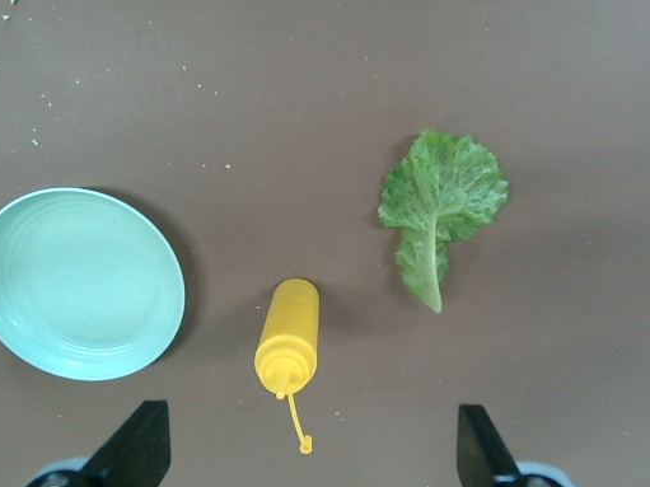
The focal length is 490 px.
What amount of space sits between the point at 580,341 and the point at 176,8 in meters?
0.52

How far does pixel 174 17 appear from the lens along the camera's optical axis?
43.6 cm

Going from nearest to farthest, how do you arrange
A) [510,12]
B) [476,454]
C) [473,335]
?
[476,454]
[510,12]
[473,335]

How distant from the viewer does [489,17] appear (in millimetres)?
433

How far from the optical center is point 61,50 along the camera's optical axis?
1.458ft

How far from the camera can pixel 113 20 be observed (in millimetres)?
437

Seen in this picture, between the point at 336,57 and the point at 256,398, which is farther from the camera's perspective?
the point at 256,398

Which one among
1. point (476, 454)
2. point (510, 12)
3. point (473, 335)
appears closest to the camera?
point (476, 454)

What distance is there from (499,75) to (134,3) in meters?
0.33

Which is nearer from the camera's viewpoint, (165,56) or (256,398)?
(165,56)

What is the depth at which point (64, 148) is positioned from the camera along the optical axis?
1.540 ft

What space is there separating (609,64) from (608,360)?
1.033 feet

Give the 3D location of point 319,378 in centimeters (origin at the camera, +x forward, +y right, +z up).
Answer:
(53.9, -0.5, -14.7)

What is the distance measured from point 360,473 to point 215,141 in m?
0.41

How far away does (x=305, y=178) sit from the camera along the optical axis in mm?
476

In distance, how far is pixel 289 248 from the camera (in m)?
0.50

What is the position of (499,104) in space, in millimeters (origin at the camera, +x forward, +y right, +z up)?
(455, 165, 131)

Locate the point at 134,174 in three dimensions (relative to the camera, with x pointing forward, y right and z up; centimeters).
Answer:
(47.6, -18.1, 6.6)

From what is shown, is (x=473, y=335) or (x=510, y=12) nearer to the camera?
(x=510, y=12)

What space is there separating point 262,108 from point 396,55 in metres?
0.13

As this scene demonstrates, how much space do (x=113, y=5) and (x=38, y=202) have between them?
19.1cm

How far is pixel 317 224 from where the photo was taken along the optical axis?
489 mm

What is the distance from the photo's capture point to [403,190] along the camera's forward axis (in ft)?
1.56
